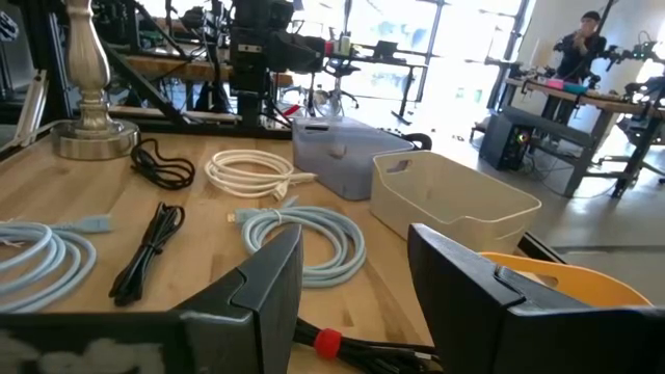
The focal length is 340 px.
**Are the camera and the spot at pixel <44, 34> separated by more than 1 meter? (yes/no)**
no

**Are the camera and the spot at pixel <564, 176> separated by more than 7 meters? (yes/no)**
no

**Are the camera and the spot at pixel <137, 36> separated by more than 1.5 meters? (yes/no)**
yes

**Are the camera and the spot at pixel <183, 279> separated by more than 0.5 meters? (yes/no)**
no

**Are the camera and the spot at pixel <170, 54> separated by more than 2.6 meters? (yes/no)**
no

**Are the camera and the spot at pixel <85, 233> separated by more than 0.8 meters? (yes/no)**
no

